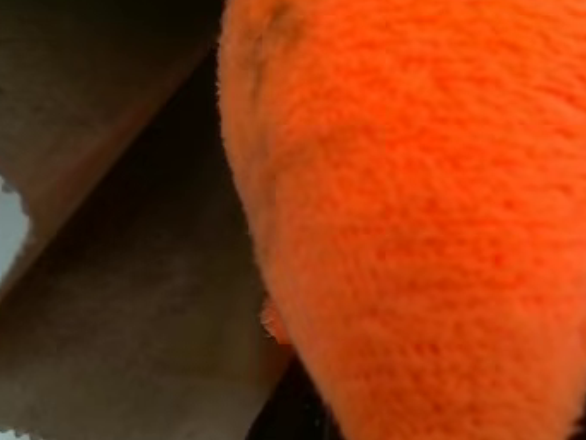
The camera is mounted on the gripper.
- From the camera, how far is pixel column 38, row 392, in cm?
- 9.9 cm.
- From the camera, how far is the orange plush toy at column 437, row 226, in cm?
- 5.1 cm.
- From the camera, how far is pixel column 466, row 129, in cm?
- 5.0 cm.
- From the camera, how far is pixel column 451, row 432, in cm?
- 5.2 cm.
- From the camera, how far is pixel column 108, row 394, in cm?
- 10.2 cm.
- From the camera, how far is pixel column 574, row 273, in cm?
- 5.0 cm.
